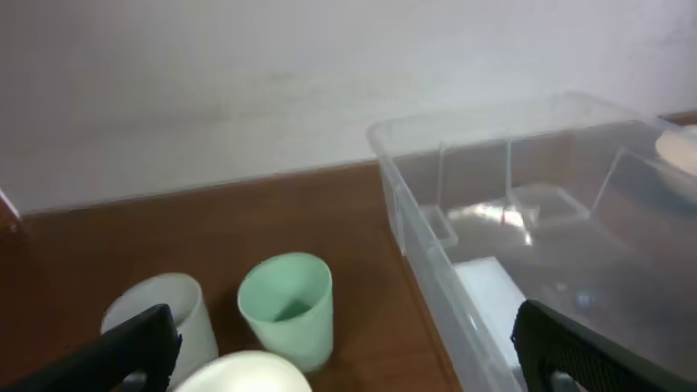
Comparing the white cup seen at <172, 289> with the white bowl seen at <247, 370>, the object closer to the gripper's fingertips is the white bowl.
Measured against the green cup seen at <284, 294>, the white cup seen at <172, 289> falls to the left in the image.
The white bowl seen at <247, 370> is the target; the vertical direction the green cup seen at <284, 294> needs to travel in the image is down.
